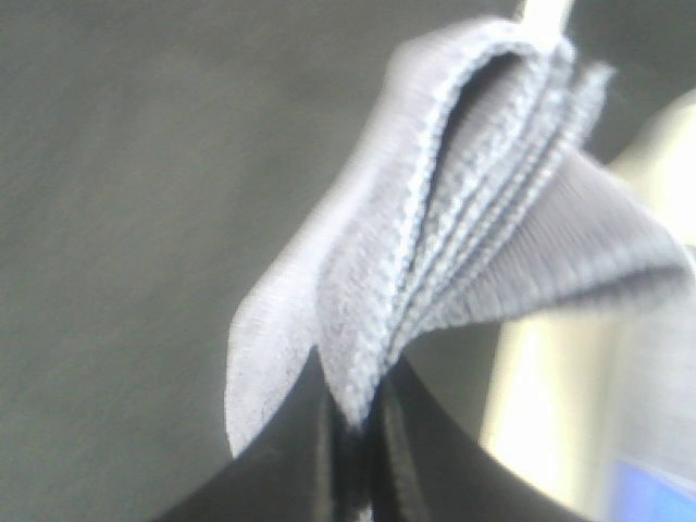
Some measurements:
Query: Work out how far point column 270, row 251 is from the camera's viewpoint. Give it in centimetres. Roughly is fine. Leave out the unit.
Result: 45
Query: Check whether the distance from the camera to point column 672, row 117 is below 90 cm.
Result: Yep
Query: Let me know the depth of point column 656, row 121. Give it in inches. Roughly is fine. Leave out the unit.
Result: 20
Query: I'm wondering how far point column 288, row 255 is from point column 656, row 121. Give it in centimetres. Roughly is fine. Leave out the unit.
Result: 36
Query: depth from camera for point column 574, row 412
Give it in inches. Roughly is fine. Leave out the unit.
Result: 17
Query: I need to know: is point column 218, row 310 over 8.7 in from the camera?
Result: Yep
